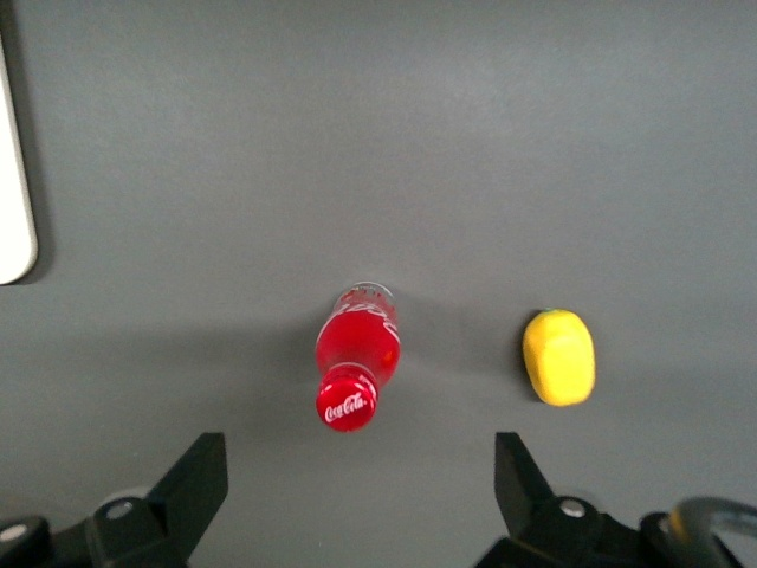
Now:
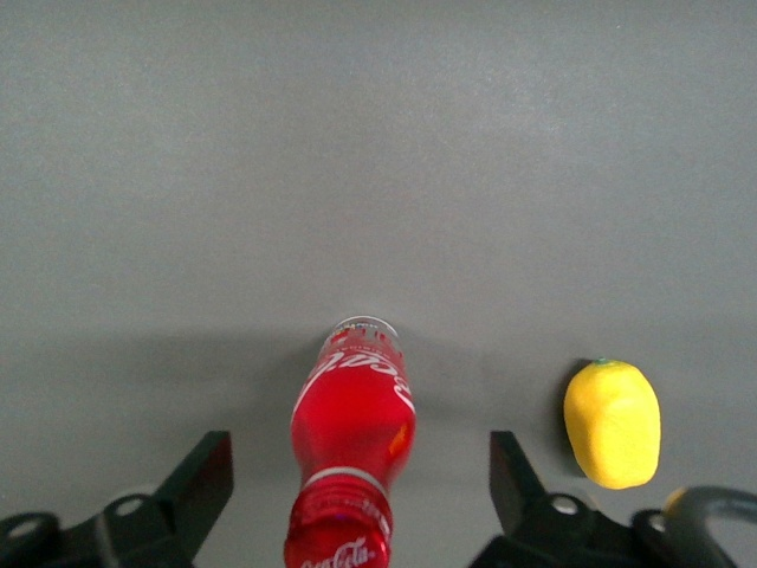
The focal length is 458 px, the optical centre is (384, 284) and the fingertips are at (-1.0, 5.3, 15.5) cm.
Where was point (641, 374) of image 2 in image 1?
[579, 319]
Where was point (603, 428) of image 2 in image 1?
[548, 359]
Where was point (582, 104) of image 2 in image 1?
[529, 111]
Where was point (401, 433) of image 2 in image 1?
[389, 355]
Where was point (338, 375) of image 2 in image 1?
[345, 316]
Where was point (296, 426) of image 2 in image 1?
[317, 350]
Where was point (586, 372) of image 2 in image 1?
[537, 318]
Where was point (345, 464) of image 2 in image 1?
[348, 363]
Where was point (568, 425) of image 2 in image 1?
[526, 360]
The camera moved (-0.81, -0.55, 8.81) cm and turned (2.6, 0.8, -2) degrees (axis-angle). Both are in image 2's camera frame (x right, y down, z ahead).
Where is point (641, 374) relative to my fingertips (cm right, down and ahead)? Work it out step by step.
Same point in image 1: (579, 319)
Lens distortion: small
Without the rotation = (579, 319) rotated by (-2.6, -0.8, 2) degrees = (571, 346)
Disparity in x = 571 - 641 = -70 px
Pixels from centre = 571 - 384 = 187 px
Depth = (focal length · move right - pixels from centre · move ahead) / disparity = (458 · (-0.81) - 187 · 8.81) / (-70) = (-370.98 - 1647.47) / (-70) = -2018.45 / (-70) = 28.8 cm
Right of the camera ≈ 16.4 cm
Down from the camera ≈ 5.8 cm
From the fingertips = (right, down, depth) - fingertips = (16.4, 5.8, 28.8) - (-1.0, 5.3, 15.5) = (17.4, 0.5, 13.3) cm
Between the fingers? no
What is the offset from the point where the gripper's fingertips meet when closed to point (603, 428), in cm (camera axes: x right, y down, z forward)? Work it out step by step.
Same point in image 1: (548, 359)
Lens distortion: small
Without the rotation = (548, 359) rotated by (-2.6, -0.8, 2) degrees = (539, 386)
Disparity in x = 539 - 603 = -64 px
Pixels from centre = 539 - 384 = 155 px
Depth = (focal length · move right - pixels from centre · move ahead) / disparity = (458 · (-0.81) - 155 · 8.81) / (-64) = (-370.98 - 1365.55) / (-64) = -1736.53 / (-64) = 27.1 cm
Right of the camera ≈ 13.2 cm
Down from the camera ≈ 8.7 cm
From the fingertips = (right, down, depth) - fingertips = (13.2, 8.7, 27.1) - (-1.0, 5.3, 15.5) = (14.2, 3.4, 11.6) cm
Between the fingers? no
